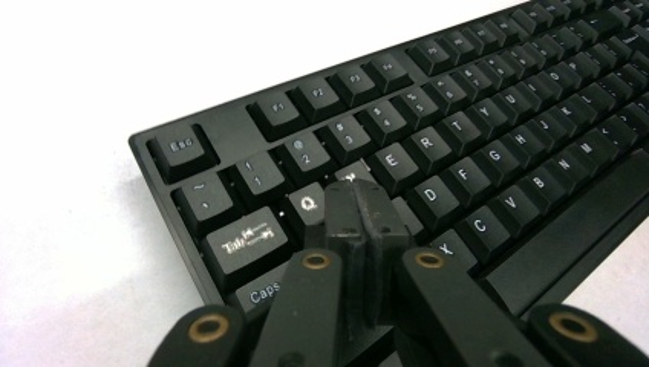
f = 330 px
the black keyboard at pixel (489, 130) camera range = 14 cm
distant one of pixel (453, 52), pixel (282, 97) = Pixel (453, 52)
deeper of pixel (596, 210) and pixel (384, 207) = Pixel (596, 210)
farthest of pixel (502, 277) and pixel (335, 251) = Pixel (502, 277)
pixel (410, 227) distance from lens = 11 cm
straight-line distance the black keyboard at pixel (489, 130) to pixel (410, 227) = 6 cm
